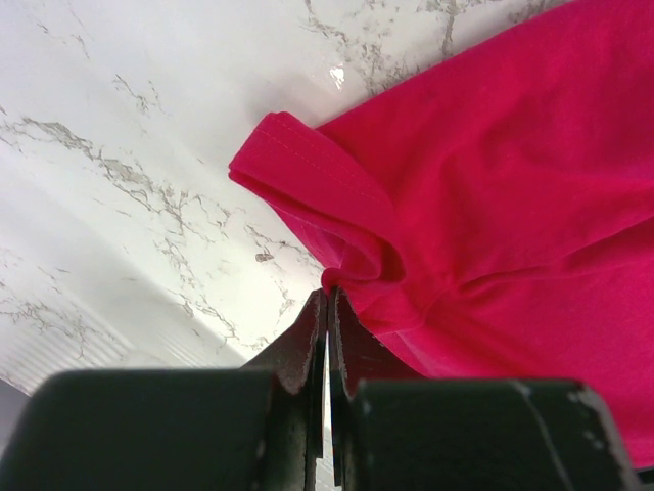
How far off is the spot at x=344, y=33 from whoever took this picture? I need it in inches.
6.2 in.
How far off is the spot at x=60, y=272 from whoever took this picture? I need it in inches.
10.1 in.
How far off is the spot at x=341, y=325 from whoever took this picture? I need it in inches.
4.1 in.
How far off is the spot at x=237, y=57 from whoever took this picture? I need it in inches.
6.6 in.
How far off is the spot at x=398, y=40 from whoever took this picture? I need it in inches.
6.1 in.
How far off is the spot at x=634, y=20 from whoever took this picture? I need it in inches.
5.2 in.
